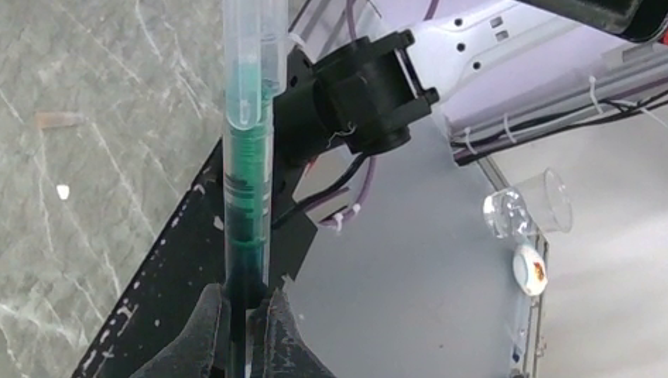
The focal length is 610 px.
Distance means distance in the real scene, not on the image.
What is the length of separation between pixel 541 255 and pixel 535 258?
0.098 metres

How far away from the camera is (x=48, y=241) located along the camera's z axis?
1.196 feet

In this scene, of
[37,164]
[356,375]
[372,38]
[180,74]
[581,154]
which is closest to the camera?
[37,164]

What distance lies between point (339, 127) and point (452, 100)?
1.216 ft

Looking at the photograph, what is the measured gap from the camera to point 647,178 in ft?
3.516

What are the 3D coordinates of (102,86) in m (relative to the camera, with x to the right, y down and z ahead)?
(-0.168, -0.074, 0.432)

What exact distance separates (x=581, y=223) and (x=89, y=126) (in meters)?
0.989

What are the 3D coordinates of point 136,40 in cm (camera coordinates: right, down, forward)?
(-15.5, -11.6, 47.0)

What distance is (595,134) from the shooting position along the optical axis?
1023mm

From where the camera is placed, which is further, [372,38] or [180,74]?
[372,38]

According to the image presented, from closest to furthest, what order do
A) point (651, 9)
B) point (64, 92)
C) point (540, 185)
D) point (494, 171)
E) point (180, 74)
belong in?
point (651, 9) → point (64, 92) → point (180, 74) → point (540, 185) → point (494, 171)

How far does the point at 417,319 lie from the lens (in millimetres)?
663

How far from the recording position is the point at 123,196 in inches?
16.46

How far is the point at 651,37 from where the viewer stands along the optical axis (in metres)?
0.129

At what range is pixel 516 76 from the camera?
31.37 inches

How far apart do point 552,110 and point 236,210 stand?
2.427ft

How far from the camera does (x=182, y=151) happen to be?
47.4cm

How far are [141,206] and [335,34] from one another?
0.359 metres

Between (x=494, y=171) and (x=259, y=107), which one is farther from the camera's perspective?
(x=494, y=171)

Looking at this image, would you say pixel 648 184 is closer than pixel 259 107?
No

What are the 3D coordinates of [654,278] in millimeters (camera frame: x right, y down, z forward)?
(630, 179, 1252)

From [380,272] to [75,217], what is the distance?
335 millimetres

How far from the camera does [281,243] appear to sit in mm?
523
